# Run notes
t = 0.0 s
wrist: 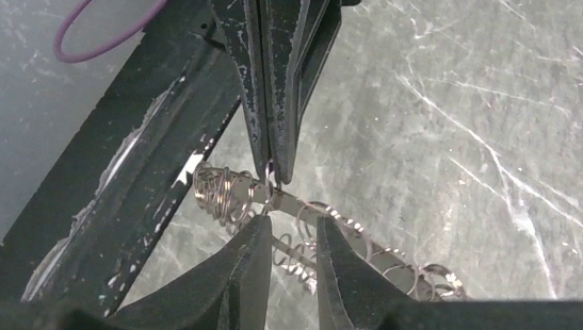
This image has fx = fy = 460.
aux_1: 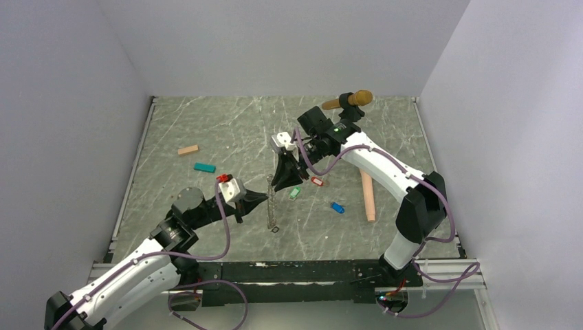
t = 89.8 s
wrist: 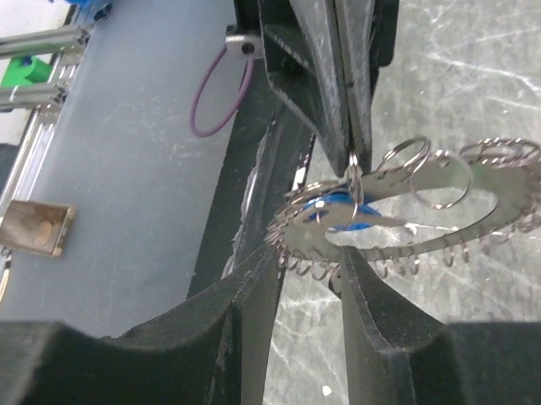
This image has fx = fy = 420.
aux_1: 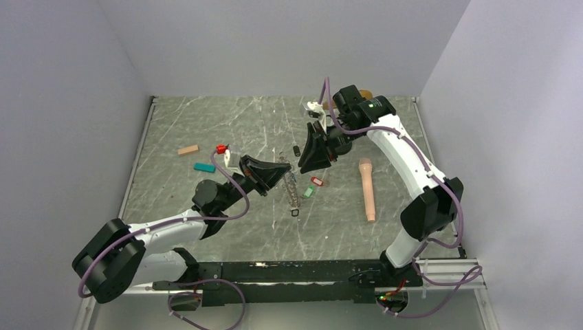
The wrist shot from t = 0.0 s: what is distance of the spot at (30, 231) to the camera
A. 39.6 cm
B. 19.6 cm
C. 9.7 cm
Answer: A
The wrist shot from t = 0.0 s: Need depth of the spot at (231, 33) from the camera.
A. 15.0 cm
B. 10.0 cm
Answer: A
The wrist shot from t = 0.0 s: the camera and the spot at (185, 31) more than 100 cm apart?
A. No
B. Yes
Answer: A
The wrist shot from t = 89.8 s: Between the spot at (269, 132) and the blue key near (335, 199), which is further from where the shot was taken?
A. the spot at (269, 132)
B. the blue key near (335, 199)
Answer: A
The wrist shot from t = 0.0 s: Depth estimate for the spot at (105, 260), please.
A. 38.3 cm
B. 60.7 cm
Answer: A
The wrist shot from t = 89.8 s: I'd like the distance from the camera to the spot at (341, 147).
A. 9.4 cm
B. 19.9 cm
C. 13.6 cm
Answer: C
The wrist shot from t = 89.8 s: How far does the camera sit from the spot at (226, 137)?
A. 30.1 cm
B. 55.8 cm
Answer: B
